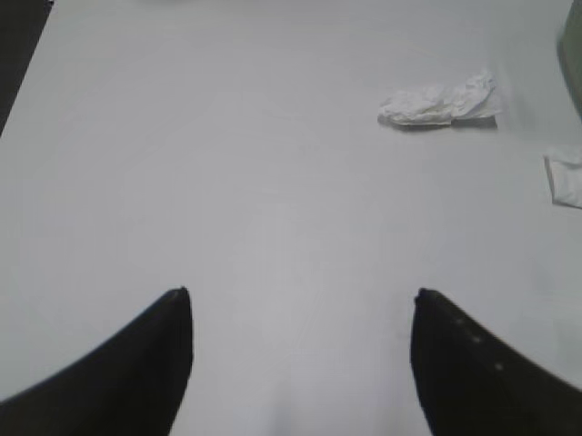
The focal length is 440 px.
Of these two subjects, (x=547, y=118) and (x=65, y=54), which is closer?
(x=547, y=118)

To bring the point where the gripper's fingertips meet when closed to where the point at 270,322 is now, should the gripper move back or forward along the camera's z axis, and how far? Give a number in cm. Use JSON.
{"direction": "forward", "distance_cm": 20.4}

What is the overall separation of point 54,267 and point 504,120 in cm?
39.6

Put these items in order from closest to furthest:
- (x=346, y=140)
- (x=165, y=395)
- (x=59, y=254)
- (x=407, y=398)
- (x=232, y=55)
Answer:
(x=165, y=395) → (x=407, y=398) → (x=59, y=254) → (x=346, y=140) → (x=232, y=55)

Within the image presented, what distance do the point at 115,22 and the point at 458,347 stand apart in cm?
48.9

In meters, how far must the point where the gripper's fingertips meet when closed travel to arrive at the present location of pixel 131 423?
0.05

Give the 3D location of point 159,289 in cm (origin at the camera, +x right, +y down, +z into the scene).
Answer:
(-10.1, 6.3, 33.8)

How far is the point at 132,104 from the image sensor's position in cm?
41.9

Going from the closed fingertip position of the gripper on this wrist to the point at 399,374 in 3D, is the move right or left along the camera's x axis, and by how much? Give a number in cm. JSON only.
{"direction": "right", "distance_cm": 7.0}

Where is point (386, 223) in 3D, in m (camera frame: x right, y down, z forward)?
(0.075, 0.015, 0.358)

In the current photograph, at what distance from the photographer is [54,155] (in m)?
0.40

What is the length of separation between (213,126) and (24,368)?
0.24 metres

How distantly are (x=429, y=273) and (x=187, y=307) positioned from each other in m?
0.26

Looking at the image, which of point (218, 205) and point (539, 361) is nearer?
point (539, 361)

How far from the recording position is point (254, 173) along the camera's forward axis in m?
0.38

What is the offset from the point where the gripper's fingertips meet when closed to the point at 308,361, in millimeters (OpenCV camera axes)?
(8, 77, 192)

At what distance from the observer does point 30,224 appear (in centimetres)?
36.4

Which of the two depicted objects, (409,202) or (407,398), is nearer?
(407,398)

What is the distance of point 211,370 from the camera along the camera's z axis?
31.1 centimetres

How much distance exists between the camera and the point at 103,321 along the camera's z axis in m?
0.33

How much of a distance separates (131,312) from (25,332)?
0.07 meters

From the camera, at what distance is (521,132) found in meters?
0.39

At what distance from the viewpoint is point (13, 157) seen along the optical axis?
1.295 feet

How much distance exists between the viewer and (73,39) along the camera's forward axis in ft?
1.51

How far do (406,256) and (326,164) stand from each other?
0.338 feet

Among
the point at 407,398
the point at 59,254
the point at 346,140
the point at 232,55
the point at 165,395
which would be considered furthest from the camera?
the point at 232,55

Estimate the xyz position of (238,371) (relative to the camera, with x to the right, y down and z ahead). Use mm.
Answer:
(-38, 115, 310)
